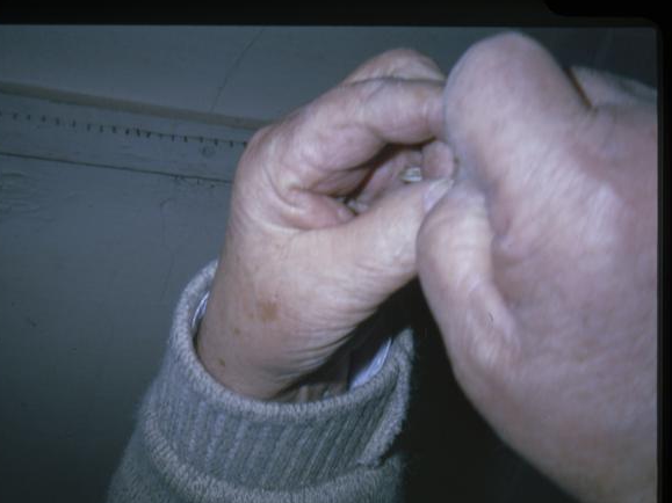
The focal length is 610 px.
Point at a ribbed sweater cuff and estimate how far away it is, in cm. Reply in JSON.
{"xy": [269, 424], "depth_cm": 22.1}
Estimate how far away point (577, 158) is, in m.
0.147
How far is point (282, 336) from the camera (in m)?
0.212
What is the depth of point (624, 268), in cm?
15.2
